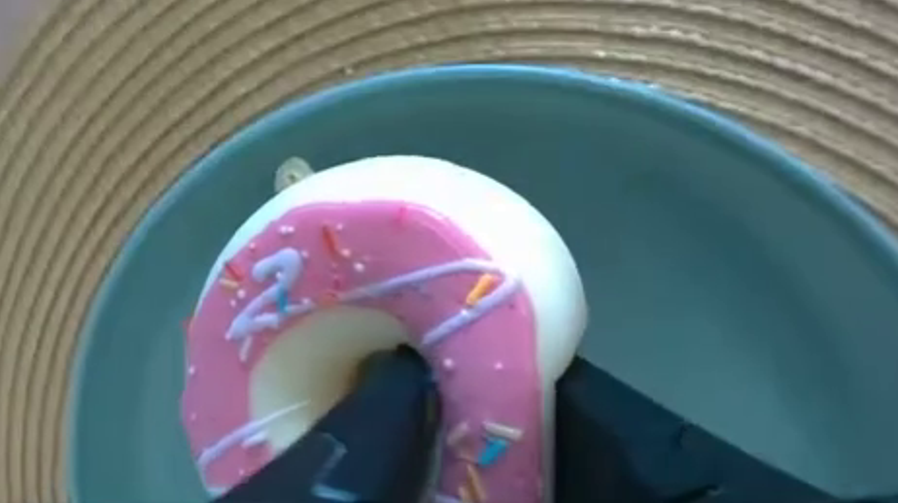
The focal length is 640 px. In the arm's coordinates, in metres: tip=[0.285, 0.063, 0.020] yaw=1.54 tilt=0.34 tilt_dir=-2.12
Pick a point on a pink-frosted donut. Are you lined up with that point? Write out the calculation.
Pink-frosted donut: at (393, 253)
Going straight down, the gripper lands at: (493, 378)
Gap right in the image: about -0.011 m
Gap up in the image: about 0.024 m
Image right, in the arm's axes = (cos(yaw), sin(yaw)) = (cos(1.54), sin(1.54)) = (0.031, 1.000)
Image up, in the arm's axes = (-sin(yaw), cos(yaw)) = (-1.000, 0.031)
Move = gap right * image right + gap up * image up = -0.011 * (0.031, 1.000) + 0.024 * (-1.000, 0.031) = (-0.024, -0.010) m
Goal = tip + move = (0.285, 0.063) + (-0.024, -0.010) = (0.261, 0.053) m
Distance to move = sqrt((-0.024)^2 + (-0.010)^2) = 0.026 m
Lined up (within 0.02 m)? 0.026 >= 0.02, so no
